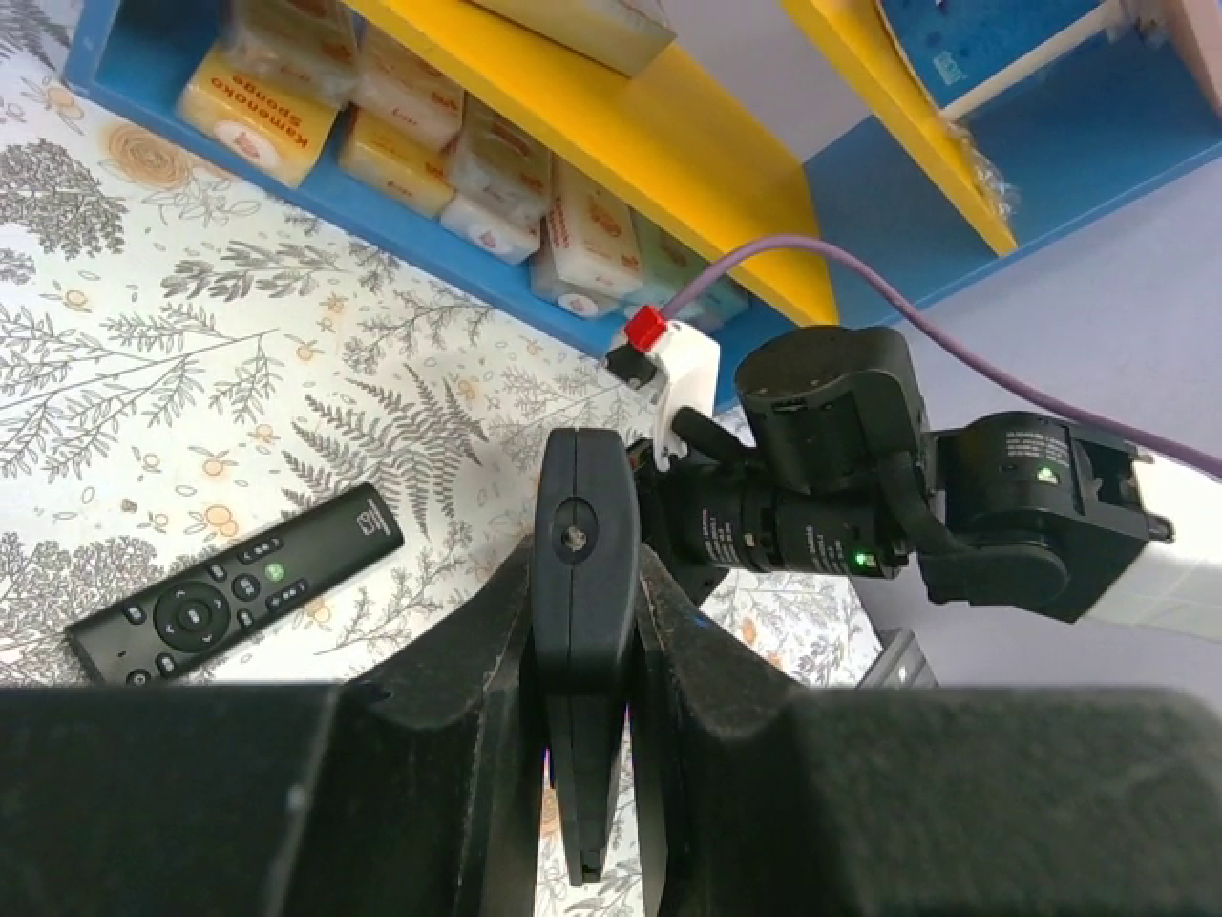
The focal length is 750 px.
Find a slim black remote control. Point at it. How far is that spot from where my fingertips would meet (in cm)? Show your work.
Where the fingertips would meet: pixel (589, 556), depth ≈ 14.9 cm
Slim black remote control: pixel (155, 635), depth ≈ 29.9 cm
Forward = object depth − fingertip depth = 29.9 − 14.9 = 15.0 cm
Right of the fingertips ≈ -17.6 cm
Down from the fingertips ≈ 5.0 cm
Total distance = √(forward² + right² + down²) = √(15.0² + (-17.6)² + 5.0²) = 23.7 cm
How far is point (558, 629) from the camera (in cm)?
8.9
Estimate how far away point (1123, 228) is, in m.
0.590
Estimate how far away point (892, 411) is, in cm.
30.0
